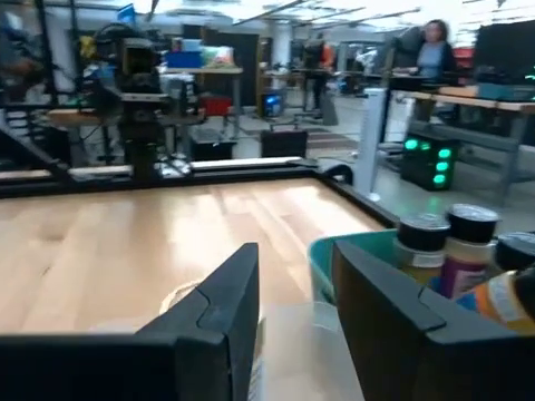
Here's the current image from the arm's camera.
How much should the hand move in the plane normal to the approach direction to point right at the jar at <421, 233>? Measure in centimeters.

It's 13.5 cm right and 8.4 cm down in the gripper's frame.

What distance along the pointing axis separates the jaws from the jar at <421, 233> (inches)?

The jar at <421, 233> is 7.6 in ahead.

